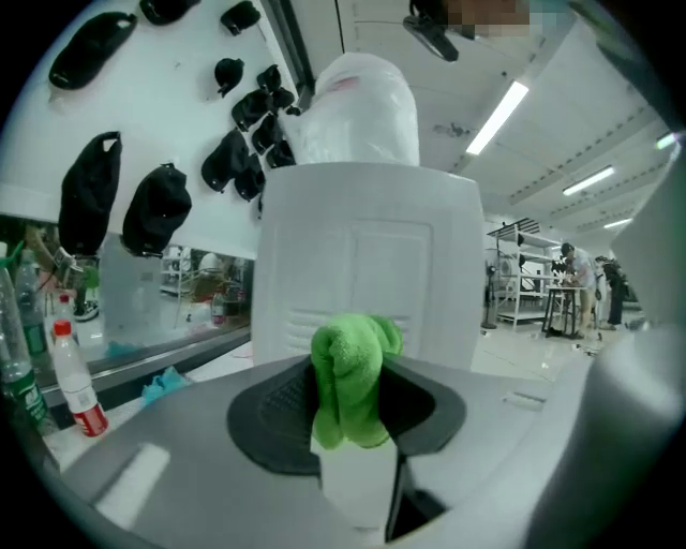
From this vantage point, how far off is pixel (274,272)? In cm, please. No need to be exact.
17 cm

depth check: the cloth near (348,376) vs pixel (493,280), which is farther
pixel (493,280)

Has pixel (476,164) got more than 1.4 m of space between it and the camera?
yes

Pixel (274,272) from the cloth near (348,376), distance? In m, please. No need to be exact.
0.13 m

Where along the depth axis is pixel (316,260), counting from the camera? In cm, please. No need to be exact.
17 cm

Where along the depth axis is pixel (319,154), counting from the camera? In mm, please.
220 mm

